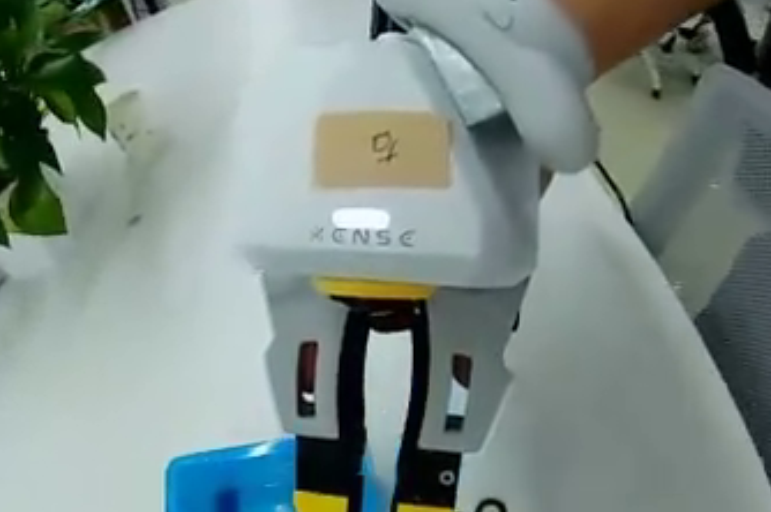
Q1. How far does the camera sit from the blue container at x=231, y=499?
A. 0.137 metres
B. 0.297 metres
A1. B.

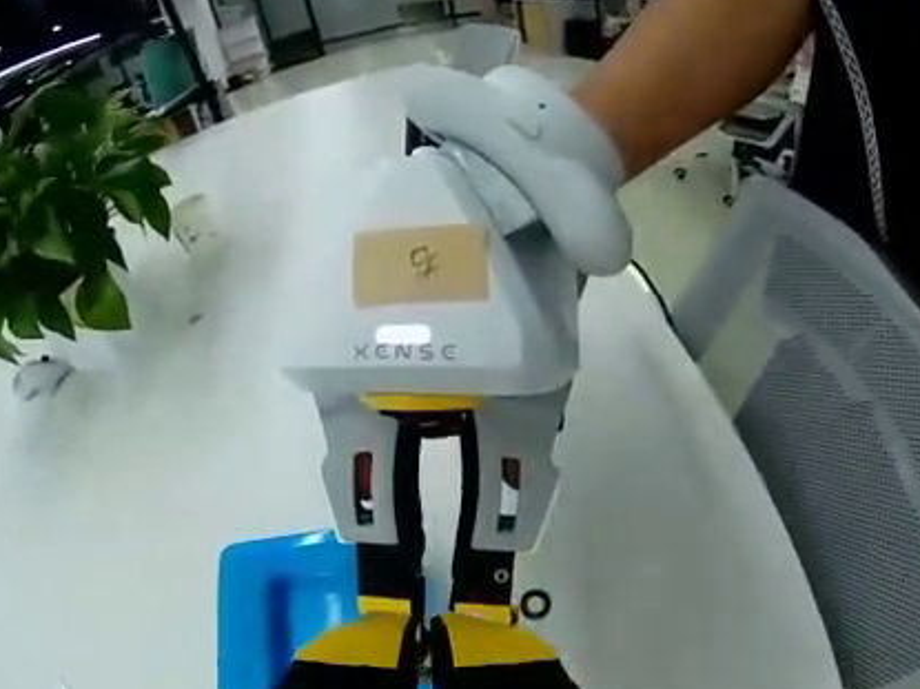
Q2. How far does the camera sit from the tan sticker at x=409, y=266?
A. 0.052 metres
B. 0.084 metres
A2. B.

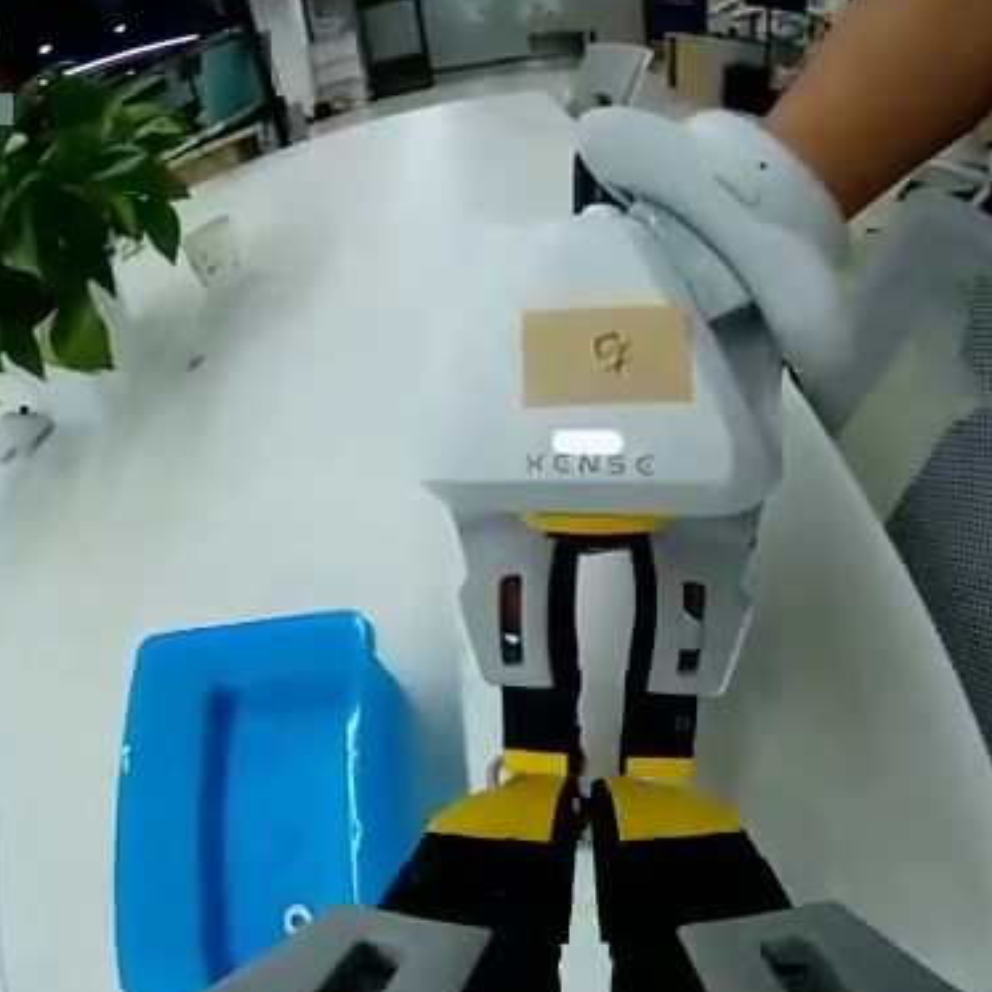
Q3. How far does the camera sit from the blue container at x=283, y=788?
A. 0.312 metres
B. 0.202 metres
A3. B.

